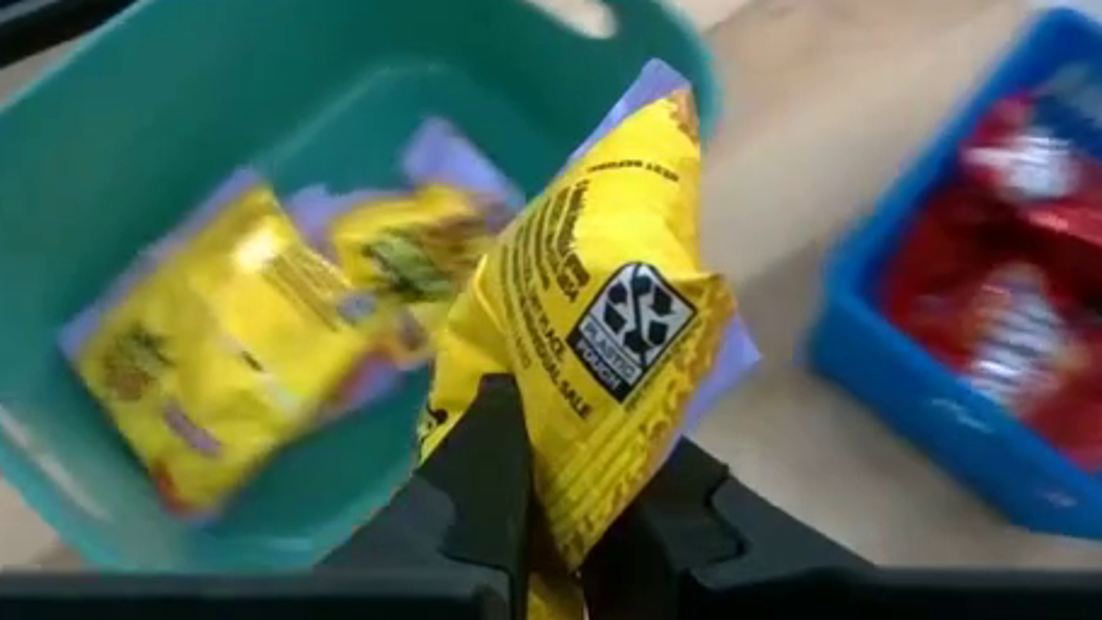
Q1. How wide is the yellow pack at (216, 357), for grasping purposes?
A1. Roughly 0.079 meters

Q2. i need the depth for the yellow pack at (216, 357)
A2. Roughly 0.229 meters

